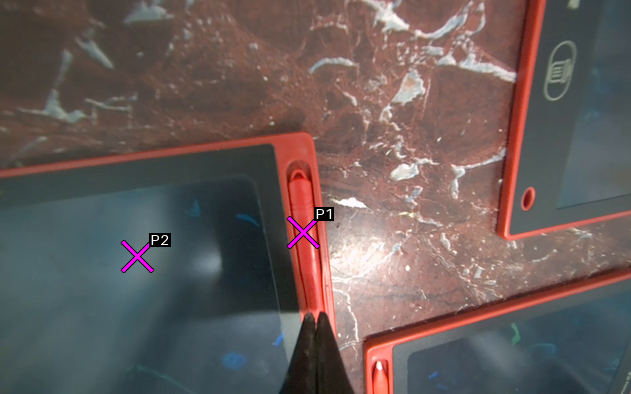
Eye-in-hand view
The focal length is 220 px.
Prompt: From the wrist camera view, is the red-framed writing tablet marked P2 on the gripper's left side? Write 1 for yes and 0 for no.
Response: 1

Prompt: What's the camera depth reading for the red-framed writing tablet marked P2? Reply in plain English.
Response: Approximately 8.6 cm.

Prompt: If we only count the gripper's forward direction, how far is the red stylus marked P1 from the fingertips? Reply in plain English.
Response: 1.3 cm.

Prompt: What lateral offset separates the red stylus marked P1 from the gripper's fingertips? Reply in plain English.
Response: Roughly 0.5 cm to the left.

